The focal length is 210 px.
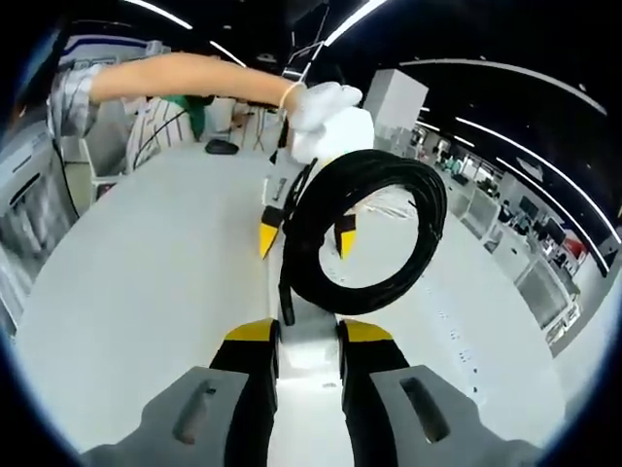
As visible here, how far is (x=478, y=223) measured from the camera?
163.0 cm

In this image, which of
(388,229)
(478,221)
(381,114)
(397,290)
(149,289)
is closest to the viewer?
(397,290)

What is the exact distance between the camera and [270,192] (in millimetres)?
220

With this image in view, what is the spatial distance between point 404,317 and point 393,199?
13.73 inches

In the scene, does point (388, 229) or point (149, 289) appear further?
point (388, 229)

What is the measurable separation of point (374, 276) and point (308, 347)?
211 mm

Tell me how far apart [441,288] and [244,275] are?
0.336m

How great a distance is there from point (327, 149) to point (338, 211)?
2.96 inches

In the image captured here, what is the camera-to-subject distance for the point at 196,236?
254 millimetres

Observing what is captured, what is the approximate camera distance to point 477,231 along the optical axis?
64.22 inches

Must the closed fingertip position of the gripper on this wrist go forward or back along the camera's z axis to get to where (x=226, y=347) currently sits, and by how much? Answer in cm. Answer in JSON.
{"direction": "back", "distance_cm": 4.9}

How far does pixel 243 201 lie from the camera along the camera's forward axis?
35.8cm

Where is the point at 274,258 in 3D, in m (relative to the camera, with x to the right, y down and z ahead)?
(-0.045, 0.032, 0.256)

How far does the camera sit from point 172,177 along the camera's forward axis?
1.179 ft

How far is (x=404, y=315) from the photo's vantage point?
9.62 inches

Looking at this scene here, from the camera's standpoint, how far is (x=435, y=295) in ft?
0.972

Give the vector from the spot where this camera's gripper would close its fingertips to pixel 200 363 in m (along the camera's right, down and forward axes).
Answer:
(-0.107, 0.059, 0.006)

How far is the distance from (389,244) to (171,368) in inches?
15.49

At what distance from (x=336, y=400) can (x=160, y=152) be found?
2.248 ft

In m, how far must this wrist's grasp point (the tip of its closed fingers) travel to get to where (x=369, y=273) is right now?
0.186

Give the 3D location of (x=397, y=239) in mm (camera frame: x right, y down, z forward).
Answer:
(187, 15, 412)

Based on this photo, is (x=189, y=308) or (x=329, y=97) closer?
(x=329, y=97)

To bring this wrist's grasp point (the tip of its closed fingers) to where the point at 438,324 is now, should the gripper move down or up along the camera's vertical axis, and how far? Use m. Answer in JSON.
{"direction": "down", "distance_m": 0.083}

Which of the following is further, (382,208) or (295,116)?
(382,208)

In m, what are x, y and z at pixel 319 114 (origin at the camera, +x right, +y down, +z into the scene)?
(0.006, -0.087, 0.133)

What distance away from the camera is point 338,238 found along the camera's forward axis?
0.930 ft

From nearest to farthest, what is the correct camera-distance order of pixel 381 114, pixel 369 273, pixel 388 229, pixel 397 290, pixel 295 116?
pixel 397 290, pixel 295 116, pixel 369 273, pixel 388 229, pixel 381 114
